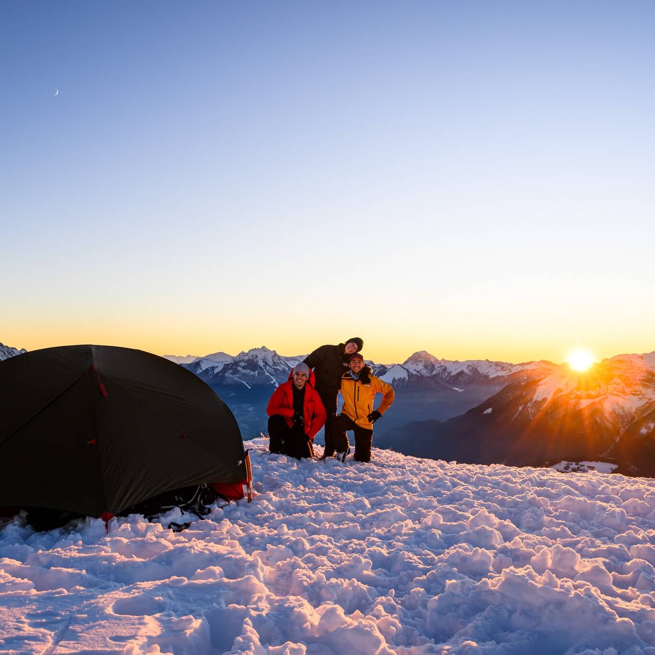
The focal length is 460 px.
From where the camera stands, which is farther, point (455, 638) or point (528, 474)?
point (528, 474)

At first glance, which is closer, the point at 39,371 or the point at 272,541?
the point at 272,541

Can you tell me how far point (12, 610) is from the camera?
3.27 m

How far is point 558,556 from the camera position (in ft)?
14.3

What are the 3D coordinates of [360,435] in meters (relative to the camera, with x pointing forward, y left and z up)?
(10.50, -0.75, -2.48)

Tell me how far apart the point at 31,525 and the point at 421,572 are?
178 inches

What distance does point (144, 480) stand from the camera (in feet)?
19.4

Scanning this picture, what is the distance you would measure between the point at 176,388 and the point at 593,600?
19.0 ft

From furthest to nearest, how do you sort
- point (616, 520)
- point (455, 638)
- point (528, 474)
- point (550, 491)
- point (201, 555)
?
1. point (528, 474)
2. point (550, 491)
3. point (616, 520)
4. point (201, 555)
5. point (455, 638)

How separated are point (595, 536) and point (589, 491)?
1.98 metres

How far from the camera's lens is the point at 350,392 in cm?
1045

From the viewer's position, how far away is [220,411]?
764 cm

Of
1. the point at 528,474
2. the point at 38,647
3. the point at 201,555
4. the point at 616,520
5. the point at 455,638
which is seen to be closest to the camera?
the point at 38,647

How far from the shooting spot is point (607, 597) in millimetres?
3682

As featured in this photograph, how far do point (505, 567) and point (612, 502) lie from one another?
3113 millimetres

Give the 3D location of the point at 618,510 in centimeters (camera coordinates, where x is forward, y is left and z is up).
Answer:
(581, -368, -232)

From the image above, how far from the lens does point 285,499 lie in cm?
699

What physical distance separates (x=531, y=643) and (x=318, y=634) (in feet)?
4.93

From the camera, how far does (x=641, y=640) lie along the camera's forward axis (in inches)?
124

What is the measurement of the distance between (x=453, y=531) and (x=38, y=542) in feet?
15.2

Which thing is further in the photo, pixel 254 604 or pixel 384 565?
pixel 384 565

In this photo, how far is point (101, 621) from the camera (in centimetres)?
309

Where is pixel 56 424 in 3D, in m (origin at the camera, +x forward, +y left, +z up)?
(5.75, 3.39, -1.21)
